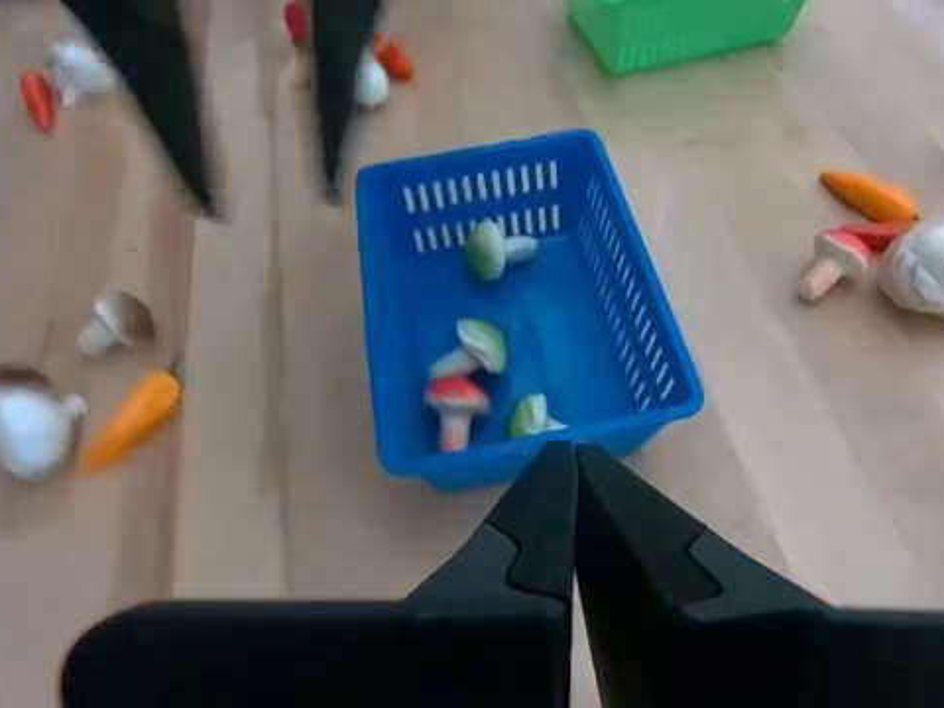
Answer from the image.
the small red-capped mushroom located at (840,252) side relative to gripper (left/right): right
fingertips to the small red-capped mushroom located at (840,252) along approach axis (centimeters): 20.1
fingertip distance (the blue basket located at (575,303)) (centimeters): 20.7
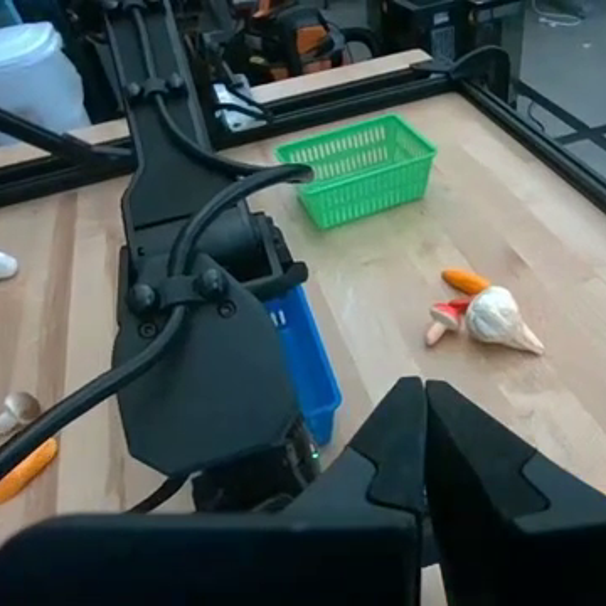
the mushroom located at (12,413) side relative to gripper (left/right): left
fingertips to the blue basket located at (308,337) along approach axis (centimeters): 29.2
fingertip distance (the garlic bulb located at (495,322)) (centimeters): 32.6
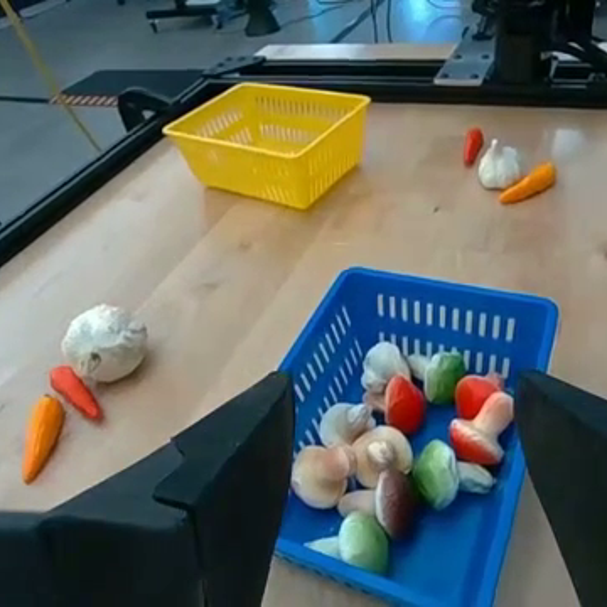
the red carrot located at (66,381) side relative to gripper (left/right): left
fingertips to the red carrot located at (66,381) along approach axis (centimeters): 19.4
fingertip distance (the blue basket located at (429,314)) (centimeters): 18.3
